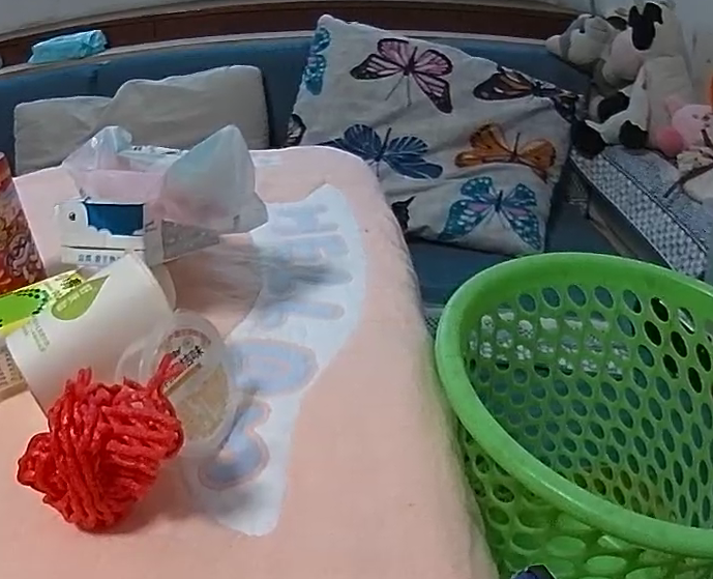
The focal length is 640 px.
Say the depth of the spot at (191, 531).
approx. 25.5 cm
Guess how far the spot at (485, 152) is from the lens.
approx. 129.7 cm
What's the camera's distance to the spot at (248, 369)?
approx. 36.2 cm
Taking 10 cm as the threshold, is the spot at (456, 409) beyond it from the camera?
yes
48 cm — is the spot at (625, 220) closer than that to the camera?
no
